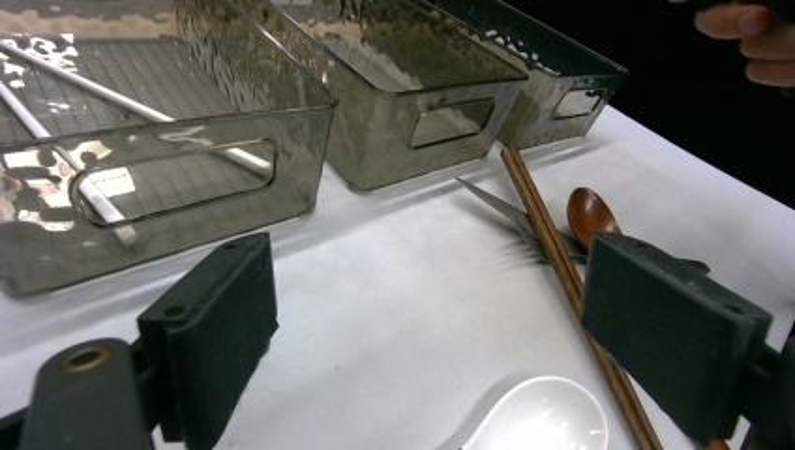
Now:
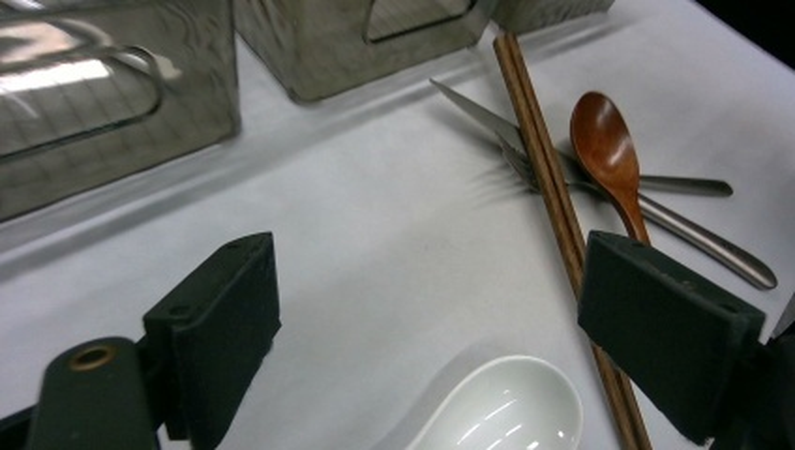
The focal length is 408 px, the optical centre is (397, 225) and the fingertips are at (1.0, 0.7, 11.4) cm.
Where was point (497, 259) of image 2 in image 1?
[520, 311]
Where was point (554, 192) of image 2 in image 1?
[560, 259]
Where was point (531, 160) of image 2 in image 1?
[539, 236]
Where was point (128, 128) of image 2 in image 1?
[242, 199]
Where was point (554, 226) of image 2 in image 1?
[564, 285]
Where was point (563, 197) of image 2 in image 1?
[568, 264]
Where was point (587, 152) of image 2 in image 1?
[584, 233]
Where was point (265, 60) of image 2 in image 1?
[330, 161]
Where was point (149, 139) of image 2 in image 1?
[255, 208]
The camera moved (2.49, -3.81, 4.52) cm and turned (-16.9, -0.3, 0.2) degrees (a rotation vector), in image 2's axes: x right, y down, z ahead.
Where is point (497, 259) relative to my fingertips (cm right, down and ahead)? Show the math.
Same point in image 1: (520, 311)
Lens distortion: small
With the camera's turn undone = (520, 311) rotated by (16.9, 0.3, -0.2) degrees = (520, 189)
Disparity in y = 189 - 259 = -70 px
Pixels from centre = 189 - 225 = -36 px
Depth = (focal length * move down - pixels from centre * move ahead) / disparity = (408 * (-3.81) - (-36) * 4.52) / (-70) = (-1554.48 - (-162.72)) / (-70) = -1391.76 / (-70) = 19.9 cm
Right of the camera = (x - centre x) * depth / focal length = (497 - 397) * 19.9 / 408 = 4.9 cm
Down from the camera = (y - centre y) * depth / focal length = (259 - 225) * 19.9 / 408 = 1.7 cm
Offset = (right, down, depth) - fingertips = (4.9, 1.7, 19.9) - (1.0, 0.7, 11.4) = (3.9, 1.0, 8.5) cm
Is that point where the fingertips would close? no
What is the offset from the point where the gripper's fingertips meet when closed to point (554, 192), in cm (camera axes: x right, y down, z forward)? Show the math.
Same point in image 1: (560, 259)
Lens distortion: small
With the camera's turn undone = (560, 259) rotated by (16.9, 0.3, -0.2) degrees = (566, 137)
Disparity in y = 137 - 192 = -55 px
Pixels from centre = 137 - 225 = -88 px
Depth = (focal length * move down - pixels from centre * move ahead) / disparity = (408 * (-3.81) - (-88) * 4.52) / (-55) = (-1554.48 - (-397.76)) / (-55) = -1156.72 / (-55) = 21.0 cm
Right of the camera = (x - centre x) * depth / focal length = (554 - 397) * 21.0 / 408 = 8.1 cm
Down from the camera = (y - centre y) * depth / focal length = (192 - 225) * 21.0 / 408 = -1.7 cm
Offset = (right, down, depth) - fingertips = (8.1, -1.7, 21.0) - (1.0, 0.7, 11.4) = (7.1, -2.4, 9.6) cm
Is that point where the fingertips would close? no
